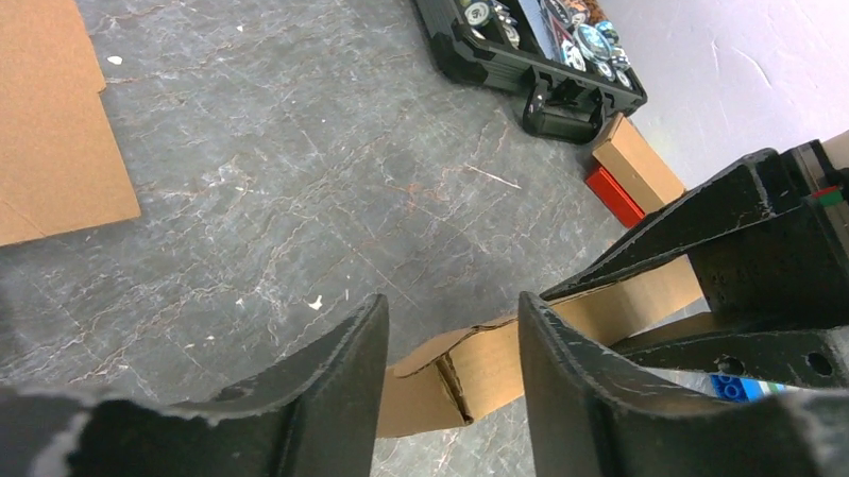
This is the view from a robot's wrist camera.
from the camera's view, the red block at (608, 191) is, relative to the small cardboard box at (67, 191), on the right.
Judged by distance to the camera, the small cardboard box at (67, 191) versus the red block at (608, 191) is closer.
